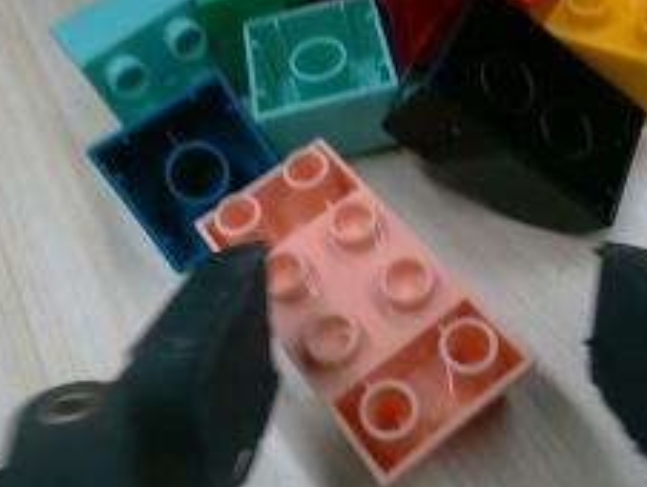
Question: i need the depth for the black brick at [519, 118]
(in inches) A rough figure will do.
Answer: 5 inches.

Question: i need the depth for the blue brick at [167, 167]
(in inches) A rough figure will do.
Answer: 5 inches.

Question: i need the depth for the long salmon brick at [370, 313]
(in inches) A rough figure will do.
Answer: 4 inches.

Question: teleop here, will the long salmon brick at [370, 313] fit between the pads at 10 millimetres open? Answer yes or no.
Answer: No.

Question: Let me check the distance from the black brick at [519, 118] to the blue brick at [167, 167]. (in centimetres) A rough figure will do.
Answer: 7 centimetres.

